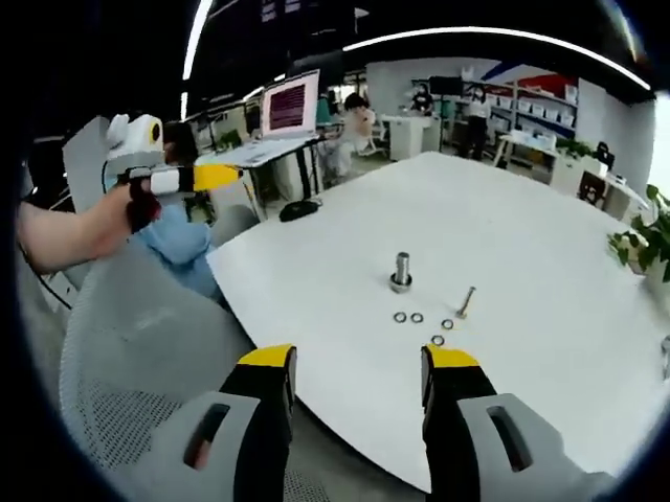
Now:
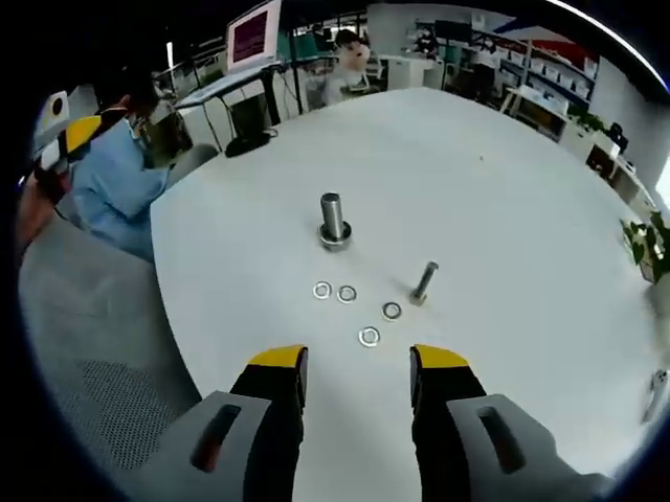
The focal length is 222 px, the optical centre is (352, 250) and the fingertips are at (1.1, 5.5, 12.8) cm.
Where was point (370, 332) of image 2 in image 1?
[437, 339]
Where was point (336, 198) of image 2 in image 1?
[407, 255]
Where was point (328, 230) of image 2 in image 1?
[398, 278]
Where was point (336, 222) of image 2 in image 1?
[404, 272]
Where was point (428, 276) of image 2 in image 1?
[469, 297]
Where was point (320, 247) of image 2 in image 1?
[390, 290]
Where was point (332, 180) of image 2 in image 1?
[382, 239]
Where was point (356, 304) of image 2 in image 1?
[424, 324]
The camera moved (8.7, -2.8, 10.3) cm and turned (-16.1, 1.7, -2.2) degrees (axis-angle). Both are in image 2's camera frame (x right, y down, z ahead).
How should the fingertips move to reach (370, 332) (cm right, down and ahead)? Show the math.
Match in image 1: (437, 339)
Lens distortion: too large to triangulate
Estimated depth ≈ 18.9 cm
Right of the camera ≈ 1.6 cm
Down from the camera ≈ 7.4 cm
From the fingertips = (right, down, depth) - fingertips = (1.6, 7.4, 18.9) - (1.1, 5.5, 12.8) = (0.5, 1.9, 6.1) cm
Is that point where the fingertips would close? no
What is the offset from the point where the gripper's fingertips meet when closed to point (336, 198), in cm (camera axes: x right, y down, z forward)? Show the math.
Match in image 1: (407, 255)
Lens distortion: small
Corrected for the turn = (407, 255) rotated by (16.1, -1.7, 2.2) degrees = (403, 194)
Parallax in x = 403 - 336 = 67 px
Pixels from centre = 403 - 352 = 51 px
Depth = (focal length * move right - pixels from centre * move ahead) / parallax = (222 * 8.7 - 51 * 10.3) / 67 = (1931.4 - 525.3) / 67 = 1406.1 / 67 = 21.0 cm
Right of the camera = (x - centre x) * depth / focal length = (336 - 352) * 21.0 / 222 = -1.5 cm
Down from the camera = (y - centre y) * depth / focal length = (198 - 250) * 21.0 / 222 = -4.9 cm
From the fingertips = (right, down, depth) - fingertips = (-1.5, -4.9, 21.0) - (1.1, 5.5, 12.8) = (-2.6, -10.4, 8.2) cm
Is that point where the fingertips would close? no
